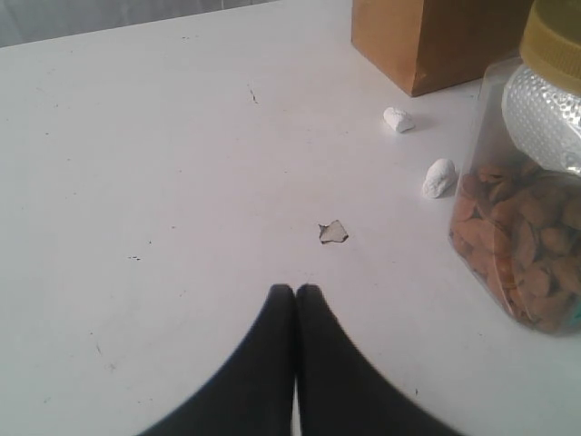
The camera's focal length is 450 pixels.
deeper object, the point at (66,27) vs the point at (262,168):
The point at (66,27)
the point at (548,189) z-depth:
8.4 inches
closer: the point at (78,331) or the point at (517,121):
The point at (517,121)
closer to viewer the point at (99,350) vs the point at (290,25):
The point at (99,350)
